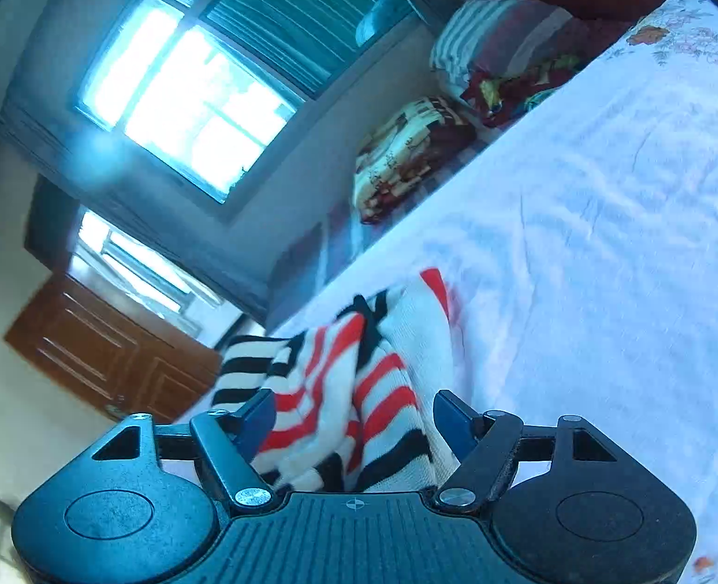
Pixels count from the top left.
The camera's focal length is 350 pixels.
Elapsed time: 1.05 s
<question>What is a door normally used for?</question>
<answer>It is used to close off or give access to a room or building.</answer>
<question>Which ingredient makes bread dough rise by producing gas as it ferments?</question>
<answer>Yeast makes the dough rise.</answer>
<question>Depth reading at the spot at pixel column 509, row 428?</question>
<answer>about 7.7 cm</answer>
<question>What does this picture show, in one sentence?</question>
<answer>It shows a gripper in front of a white, black and red striped cloth item on a bed in a room with windows.</answer>
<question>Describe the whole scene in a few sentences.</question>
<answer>A tilted view of a bedroom shows a striped piece of clothing or fabric lying on a bed with a pale sheet, just beyond a black gripper. Behind the bed are bright windows, a brown wooden door and some patterned bedding or cushions.</answer>
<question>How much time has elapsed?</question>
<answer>1.05 seconds have elapsed.</answer>
